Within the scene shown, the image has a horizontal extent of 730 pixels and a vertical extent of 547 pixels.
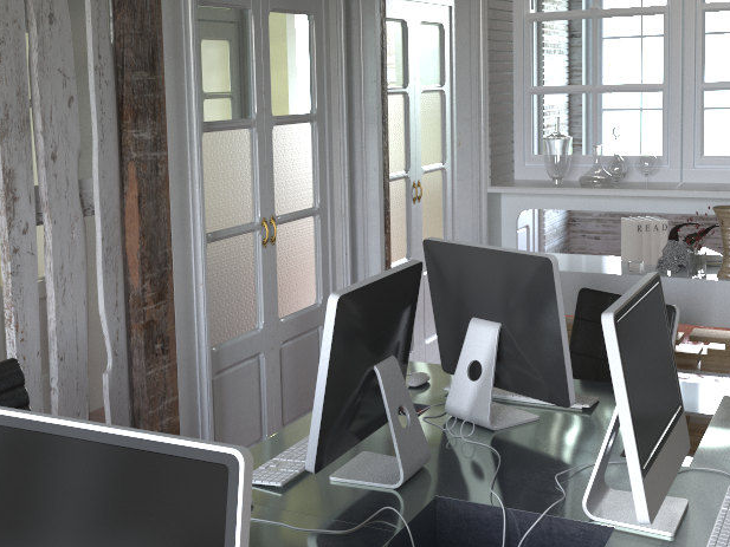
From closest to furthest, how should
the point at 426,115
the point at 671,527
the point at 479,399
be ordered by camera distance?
the point at 671,527, the point at 479,399, the point at 426,115

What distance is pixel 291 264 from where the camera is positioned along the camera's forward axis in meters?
4.45

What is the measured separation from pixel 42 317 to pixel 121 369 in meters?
1.99

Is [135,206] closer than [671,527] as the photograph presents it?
No

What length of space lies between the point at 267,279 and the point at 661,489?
2.31 m

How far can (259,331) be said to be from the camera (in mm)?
4218

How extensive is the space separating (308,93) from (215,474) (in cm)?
331

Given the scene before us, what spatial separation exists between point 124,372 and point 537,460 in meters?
1.46

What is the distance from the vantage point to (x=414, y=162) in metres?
5.54

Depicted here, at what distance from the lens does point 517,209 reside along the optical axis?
4705 mm

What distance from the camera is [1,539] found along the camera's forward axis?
1.50 m

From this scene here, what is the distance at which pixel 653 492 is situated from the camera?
2.14m

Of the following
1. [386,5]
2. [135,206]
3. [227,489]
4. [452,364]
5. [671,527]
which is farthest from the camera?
[386,5]

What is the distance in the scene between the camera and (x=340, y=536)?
7.28 feet

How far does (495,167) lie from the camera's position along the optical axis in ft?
15.0

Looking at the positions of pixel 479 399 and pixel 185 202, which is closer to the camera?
pixel 479 399

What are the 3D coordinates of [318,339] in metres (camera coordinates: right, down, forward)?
(-0.21, 0.29, 4.72)

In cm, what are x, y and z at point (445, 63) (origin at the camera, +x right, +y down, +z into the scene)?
(45, -119, 586)

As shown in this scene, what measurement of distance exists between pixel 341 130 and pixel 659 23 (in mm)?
1434

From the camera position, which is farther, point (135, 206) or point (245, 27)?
point (245, 27)

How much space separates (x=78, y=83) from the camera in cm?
519

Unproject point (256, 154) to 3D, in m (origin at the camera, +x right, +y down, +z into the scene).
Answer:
(-0.43, -0.47, 4.11)

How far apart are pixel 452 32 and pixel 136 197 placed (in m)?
3.04
